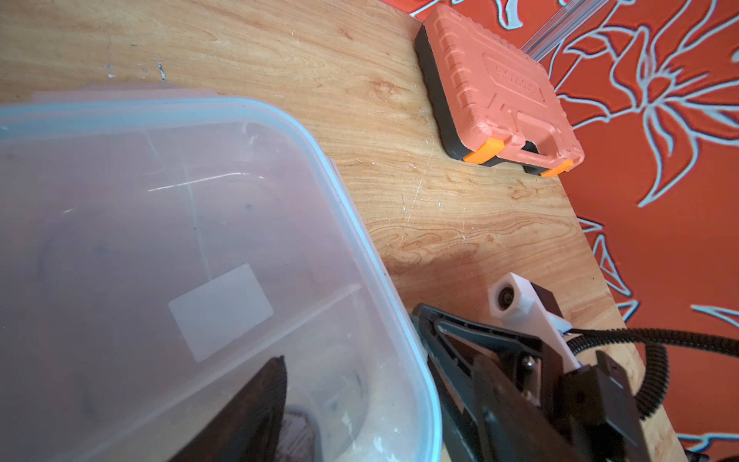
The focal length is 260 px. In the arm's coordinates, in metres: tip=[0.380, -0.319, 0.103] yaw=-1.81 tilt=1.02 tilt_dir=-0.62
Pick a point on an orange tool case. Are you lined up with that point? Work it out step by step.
Orange tool case: pixel (501, 119)
Where the gripper would land if lowered straight down: (303, 364)
Offset right in the image ≈ 0.185 m
Offset up in the image ≈ 0.232 m
Image right, in the arm's axes = (cos(yaw), sin(yaw)) = (cos(-1.81), sin(-1.81)) = (-0.237, -0.972)
Image up, in the arm's axes = (-sin(yaw), cos(yaw)) = (0.972, -0.237)
Move = offset right × image right + offset up × image up = 0.185 × (-0.237, -0.972) + 0.232 × (0.972, -0.237) = (0.182, -0.235) m
Target = tip + move = (0.380, -0.319) + (0.182, -0.235) = (0.562, -0.554) m
Length of the move = √(0.182² + (-0.235)²) = 0.297 m
Lined up (within 0.02 m)? 0.297 ≥ 0.02, so no
